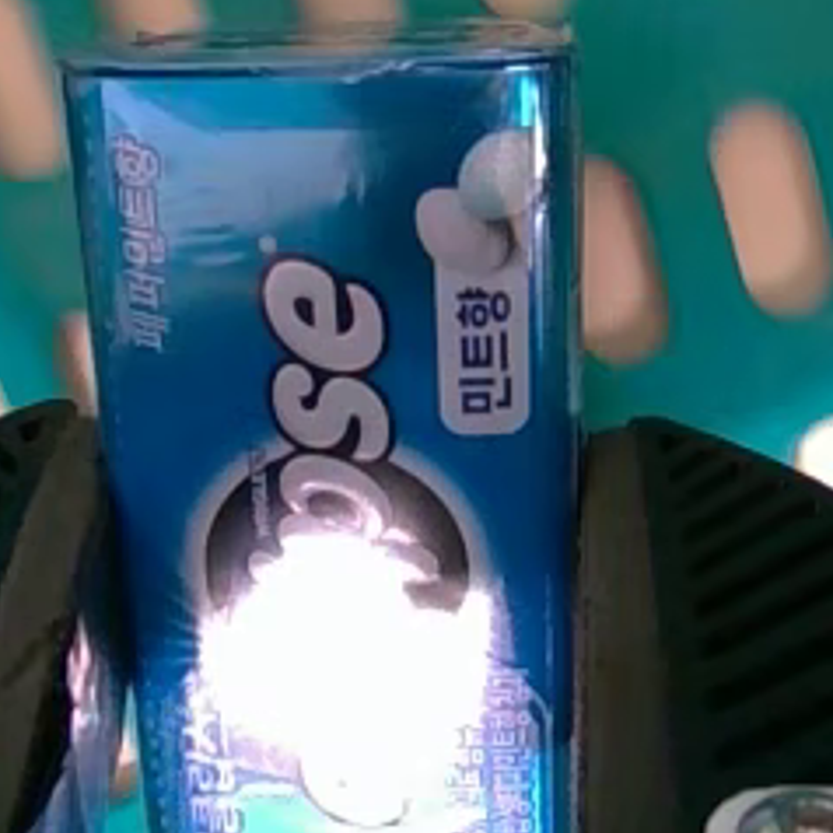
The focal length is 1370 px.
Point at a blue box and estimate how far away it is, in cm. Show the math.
Position in the image: (330, 218)
Opposite edges: (113, 488), (575, 468)
Apparent size = sqrt((575 - 113)^2 + (488 - 468)^2) = 462 px
Real size ≈ 3.7 cm
Distance from the camera = focal length * real size / apparent size = 1370 * 3.7 / 462 = 11.0 cm
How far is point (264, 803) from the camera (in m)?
0.118
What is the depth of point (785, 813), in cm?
6.9
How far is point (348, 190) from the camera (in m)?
0.102
